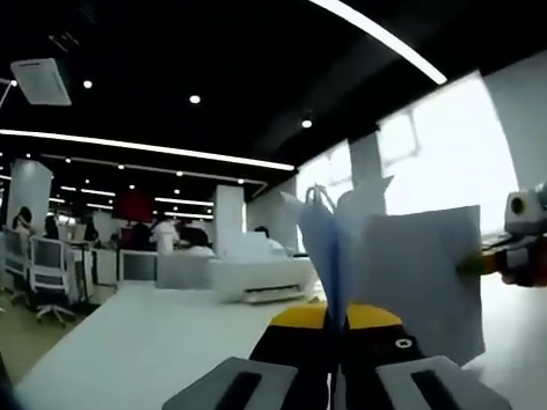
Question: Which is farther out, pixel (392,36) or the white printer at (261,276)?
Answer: pixel (392,36)

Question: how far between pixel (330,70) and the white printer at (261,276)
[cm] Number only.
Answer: 249.8

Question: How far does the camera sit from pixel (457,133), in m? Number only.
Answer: 2.105

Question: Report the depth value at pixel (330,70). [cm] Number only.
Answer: 246.6

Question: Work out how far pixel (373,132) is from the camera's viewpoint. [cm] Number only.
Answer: 333.6

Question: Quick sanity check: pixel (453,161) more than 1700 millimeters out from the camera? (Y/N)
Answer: Y

